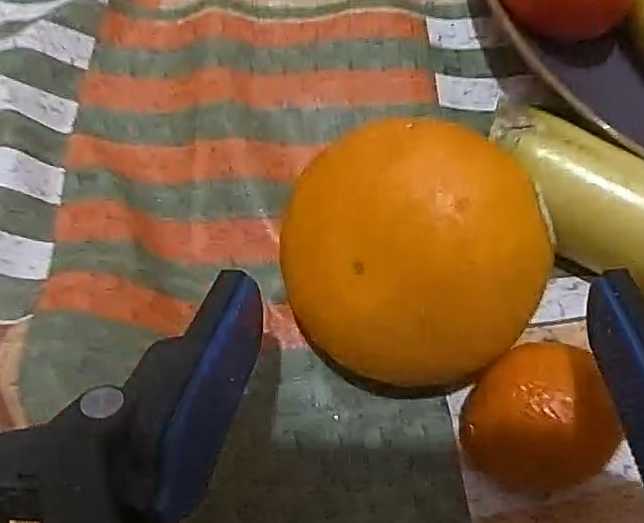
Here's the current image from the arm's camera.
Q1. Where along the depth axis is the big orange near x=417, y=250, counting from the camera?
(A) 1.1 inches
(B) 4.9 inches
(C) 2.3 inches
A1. (B) 4.9 inches

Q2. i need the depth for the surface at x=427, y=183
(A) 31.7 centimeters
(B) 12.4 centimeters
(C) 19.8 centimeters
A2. (B) 12.4 centimeters

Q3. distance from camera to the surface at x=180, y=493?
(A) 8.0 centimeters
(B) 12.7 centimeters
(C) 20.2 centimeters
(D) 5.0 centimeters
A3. (A) 8.0 centimeters

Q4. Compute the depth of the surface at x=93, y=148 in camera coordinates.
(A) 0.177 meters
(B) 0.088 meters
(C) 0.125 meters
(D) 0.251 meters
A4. (A) 0.177 meters

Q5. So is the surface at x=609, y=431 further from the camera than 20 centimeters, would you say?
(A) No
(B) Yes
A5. (A) No

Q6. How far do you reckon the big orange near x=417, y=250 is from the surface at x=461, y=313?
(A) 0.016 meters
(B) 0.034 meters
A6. (A) 0.016 meters

